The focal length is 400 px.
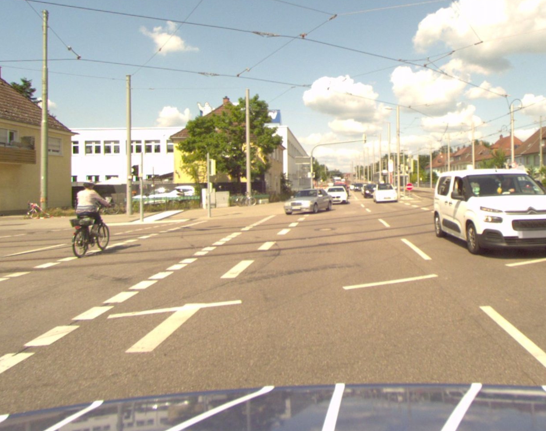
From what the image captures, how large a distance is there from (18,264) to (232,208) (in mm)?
18767

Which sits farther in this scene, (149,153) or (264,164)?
(149,153)

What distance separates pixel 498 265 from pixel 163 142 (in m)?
60.1

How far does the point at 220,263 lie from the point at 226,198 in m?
21.1

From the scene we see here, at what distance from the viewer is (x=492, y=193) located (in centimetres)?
934

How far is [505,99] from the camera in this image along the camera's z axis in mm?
15816

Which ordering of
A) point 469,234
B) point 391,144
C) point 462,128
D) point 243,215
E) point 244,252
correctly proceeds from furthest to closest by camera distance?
1. point 391,144
2. point 462,128
3. point 243,215
4. point 244,252
5. point 469,234

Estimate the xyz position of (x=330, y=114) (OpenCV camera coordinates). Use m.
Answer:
(4.22, -7.16, 27.74)

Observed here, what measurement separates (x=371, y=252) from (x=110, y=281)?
5.39 metres

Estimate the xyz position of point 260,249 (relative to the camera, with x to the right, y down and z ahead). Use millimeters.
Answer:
(-215, 848, 10757)

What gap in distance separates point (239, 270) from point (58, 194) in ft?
103

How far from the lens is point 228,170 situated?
34.7 m

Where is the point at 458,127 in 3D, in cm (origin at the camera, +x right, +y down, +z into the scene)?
(1484, -691, 2960)

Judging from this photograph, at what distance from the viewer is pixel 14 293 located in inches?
299

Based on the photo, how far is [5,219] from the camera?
91.1ft

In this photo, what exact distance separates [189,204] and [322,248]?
19.6m

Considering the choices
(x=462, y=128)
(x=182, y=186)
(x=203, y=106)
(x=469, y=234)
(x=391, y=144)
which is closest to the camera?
(x=469, y=234)

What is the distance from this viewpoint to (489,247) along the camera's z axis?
295 inches

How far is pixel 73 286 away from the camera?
25.8 feet

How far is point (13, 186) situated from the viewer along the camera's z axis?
101ft

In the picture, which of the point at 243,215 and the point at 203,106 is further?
the point at 203,106

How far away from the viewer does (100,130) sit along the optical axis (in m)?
64.0

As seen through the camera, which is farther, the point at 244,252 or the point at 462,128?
the point at 462,128
